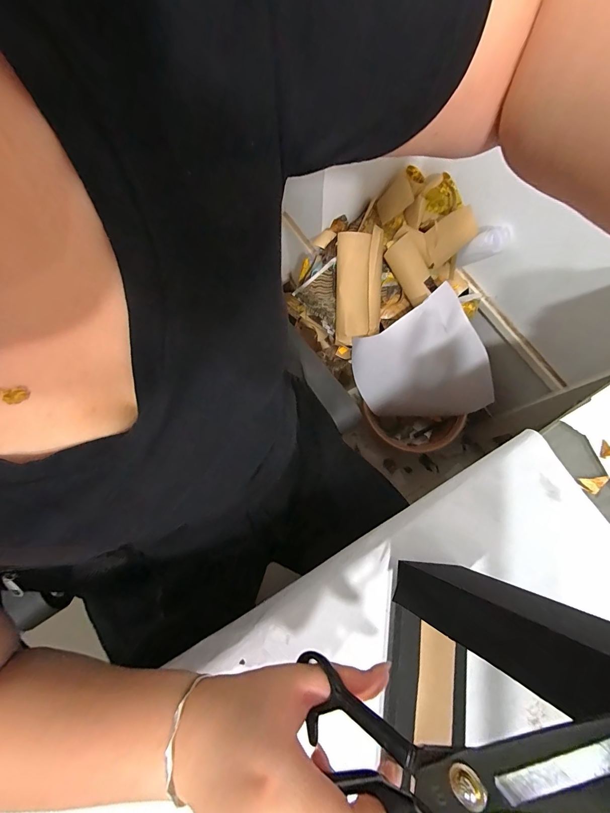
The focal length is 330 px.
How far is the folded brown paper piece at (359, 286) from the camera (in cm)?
72.3
